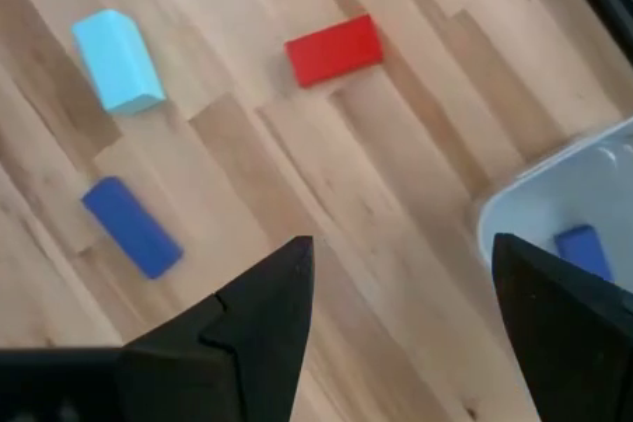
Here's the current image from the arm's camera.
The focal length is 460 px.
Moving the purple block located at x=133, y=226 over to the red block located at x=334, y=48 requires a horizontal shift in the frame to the right.
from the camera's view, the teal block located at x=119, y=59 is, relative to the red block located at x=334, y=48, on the left.
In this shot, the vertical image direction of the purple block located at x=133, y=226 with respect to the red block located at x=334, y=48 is down.
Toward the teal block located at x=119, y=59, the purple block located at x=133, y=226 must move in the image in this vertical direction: up.
